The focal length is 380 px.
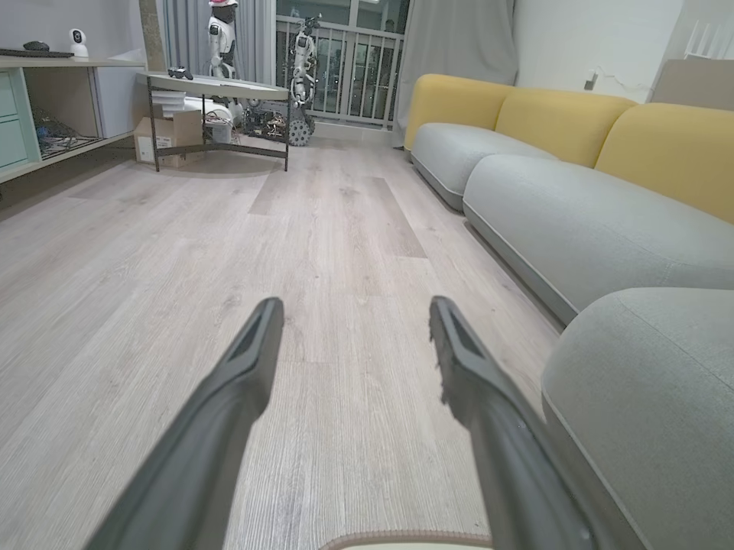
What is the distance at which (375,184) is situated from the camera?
2.262 m

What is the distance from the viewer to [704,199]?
4.026 ft

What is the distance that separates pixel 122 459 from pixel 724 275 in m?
1.227

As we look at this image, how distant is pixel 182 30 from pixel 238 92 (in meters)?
1.648

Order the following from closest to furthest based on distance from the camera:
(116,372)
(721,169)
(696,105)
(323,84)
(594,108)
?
(116,372) < (721,169) < (696,105) < (594,108) < (323,84)

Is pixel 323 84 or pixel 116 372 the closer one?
pixel 116 372

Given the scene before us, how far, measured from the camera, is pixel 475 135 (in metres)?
2.184

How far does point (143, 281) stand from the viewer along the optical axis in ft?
3.444

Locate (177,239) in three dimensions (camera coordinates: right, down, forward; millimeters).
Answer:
(-671, -127, 1303)

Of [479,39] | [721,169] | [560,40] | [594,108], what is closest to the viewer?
[721,169]

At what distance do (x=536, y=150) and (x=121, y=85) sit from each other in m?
2.118

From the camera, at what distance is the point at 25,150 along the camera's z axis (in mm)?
1248

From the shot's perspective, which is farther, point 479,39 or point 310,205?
point 479,39

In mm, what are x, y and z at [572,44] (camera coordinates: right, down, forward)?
(1407, -1583, 2456)

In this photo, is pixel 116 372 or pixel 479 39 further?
pixel 479 39

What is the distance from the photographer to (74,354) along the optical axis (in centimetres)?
78.0

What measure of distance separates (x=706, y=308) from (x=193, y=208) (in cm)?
164.3

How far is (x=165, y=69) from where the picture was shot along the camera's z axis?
7.797 ft

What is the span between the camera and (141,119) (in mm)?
1931

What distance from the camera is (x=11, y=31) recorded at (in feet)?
4.836

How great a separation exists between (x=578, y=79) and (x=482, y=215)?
1.589m

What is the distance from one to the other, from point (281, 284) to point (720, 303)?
0.987 metres

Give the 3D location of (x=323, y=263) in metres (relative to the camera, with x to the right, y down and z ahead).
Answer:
(-0.149, -0.040, 1.277)
